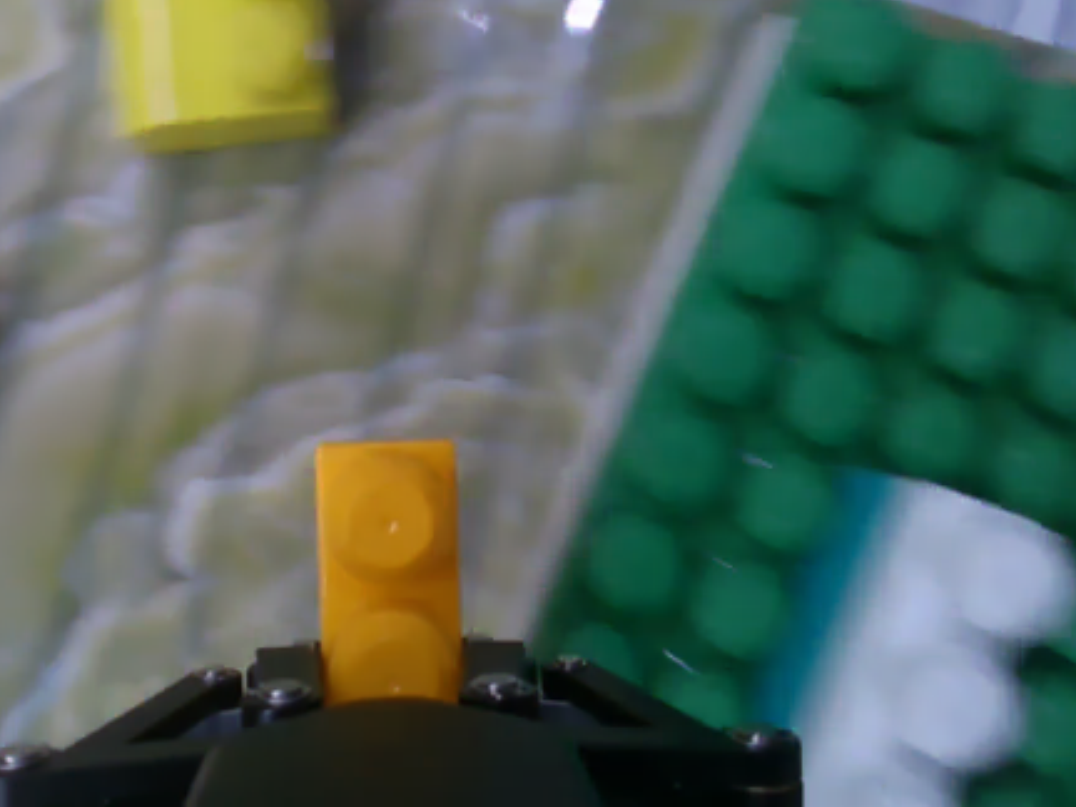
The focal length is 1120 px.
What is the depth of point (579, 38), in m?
0.370
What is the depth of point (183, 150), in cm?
35.8
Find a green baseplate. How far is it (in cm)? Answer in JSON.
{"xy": [932, 330], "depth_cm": 31.5}
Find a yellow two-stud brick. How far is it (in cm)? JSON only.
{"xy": [217, 36], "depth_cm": 32.2}
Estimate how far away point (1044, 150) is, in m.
0.314
